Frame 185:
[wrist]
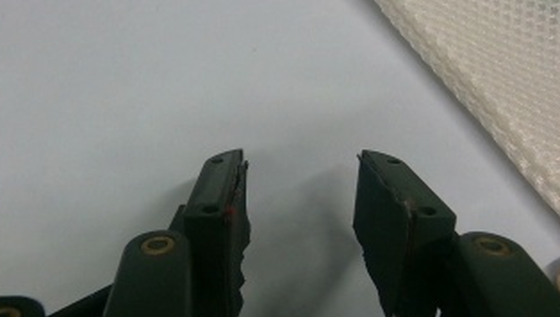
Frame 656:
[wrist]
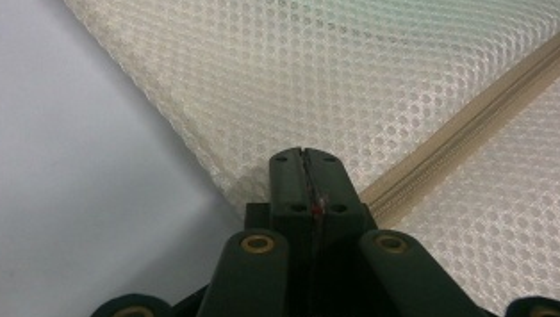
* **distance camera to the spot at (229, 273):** 2.4 inches
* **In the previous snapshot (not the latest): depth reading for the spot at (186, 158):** 4.9 inches
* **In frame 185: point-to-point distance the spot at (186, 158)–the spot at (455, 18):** 4.4 inches
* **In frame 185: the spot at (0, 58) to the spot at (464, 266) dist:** 6.4 inches
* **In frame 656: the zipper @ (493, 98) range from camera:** 5.3 inches
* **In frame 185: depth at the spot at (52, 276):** 4.1 inches
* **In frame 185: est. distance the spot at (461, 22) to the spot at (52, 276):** 6.4 inches
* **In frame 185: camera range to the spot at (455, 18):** 5.9 inches
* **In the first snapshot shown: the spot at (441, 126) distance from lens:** 5.3 inches
